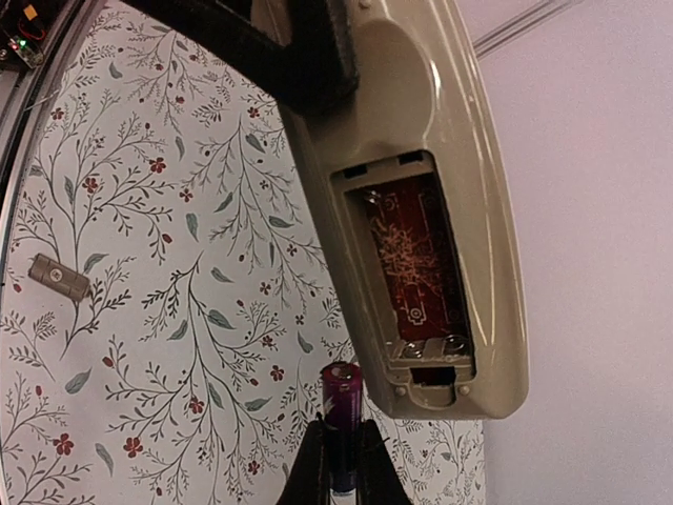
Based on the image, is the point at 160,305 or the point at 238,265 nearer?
the point at 160,305

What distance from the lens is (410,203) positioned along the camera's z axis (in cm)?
7.6

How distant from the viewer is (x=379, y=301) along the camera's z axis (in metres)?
0.086

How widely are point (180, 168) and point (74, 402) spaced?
0.258 m

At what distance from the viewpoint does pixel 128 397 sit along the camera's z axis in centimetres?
25.9

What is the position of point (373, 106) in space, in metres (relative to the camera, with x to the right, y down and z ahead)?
(0.007, -0.029, 0.068)

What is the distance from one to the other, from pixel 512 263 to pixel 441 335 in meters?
0.026

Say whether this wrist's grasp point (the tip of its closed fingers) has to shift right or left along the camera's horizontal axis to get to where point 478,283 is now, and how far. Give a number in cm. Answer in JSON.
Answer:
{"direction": "right", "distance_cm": 2.9}

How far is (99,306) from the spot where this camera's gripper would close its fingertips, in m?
0.273

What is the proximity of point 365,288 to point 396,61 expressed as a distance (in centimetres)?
5.1

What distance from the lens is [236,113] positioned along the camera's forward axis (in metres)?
0.429

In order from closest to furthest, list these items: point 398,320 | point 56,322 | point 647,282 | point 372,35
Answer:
point 372,35 < point 398,320 < point 56,322 < point 647,282

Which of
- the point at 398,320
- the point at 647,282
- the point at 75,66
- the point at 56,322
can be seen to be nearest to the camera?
the point at 398,320

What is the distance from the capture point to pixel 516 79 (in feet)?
2.060

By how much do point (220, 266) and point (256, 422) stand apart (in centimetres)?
16.5

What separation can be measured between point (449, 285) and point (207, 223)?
329 millimetres

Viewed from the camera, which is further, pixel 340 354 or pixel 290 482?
pixel 340 354

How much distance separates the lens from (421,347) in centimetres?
8.7

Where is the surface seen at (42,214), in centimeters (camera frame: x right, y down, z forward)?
(-26.8, -3.3, 24.7)

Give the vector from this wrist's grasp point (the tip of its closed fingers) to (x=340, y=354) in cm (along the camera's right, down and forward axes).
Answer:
(0.1, 7.4, 33.2)

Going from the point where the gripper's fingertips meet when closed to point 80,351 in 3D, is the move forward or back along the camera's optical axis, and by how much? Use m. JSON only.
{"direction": "forward", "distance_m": 0.149}

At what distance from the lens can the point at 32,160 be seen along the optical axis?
0.247m

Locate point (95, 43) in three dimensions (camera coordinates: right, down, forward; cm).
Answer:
(-29.3, -24.9, 31.3)

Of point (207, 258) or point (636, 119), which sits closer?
point (207, 258)

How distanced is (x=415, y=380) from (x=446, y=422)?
0.518m

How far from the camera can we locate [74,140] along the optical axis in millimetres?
281

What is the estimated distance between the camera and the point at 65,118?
278mm
